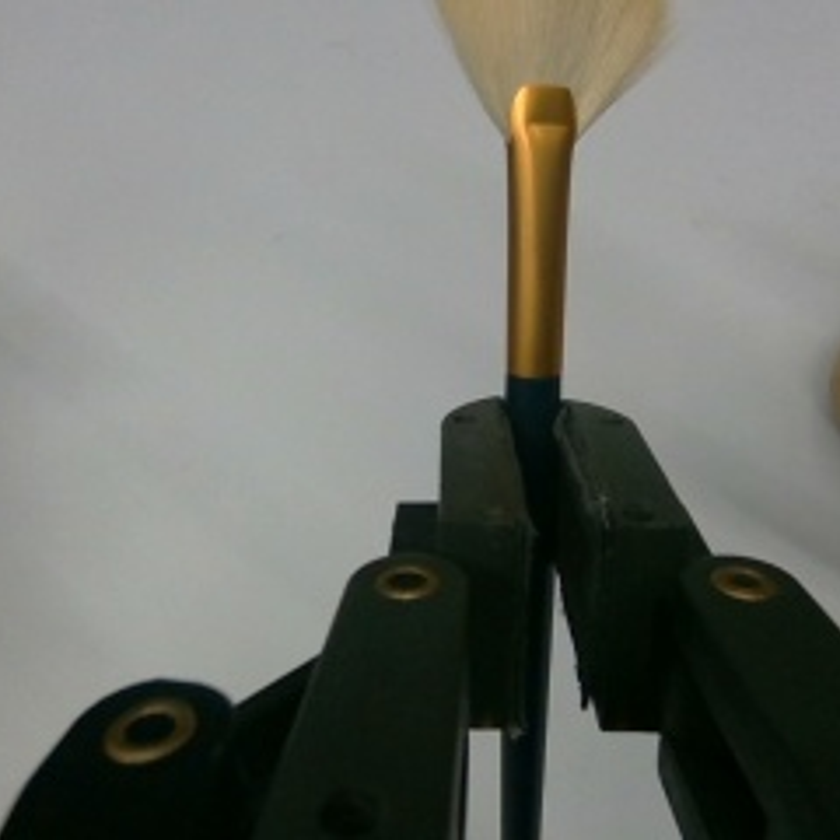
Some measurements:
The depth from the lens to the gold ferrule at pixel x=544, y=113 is 8.0 cm.
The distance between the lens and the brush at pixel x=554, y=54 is 8.0 cm.
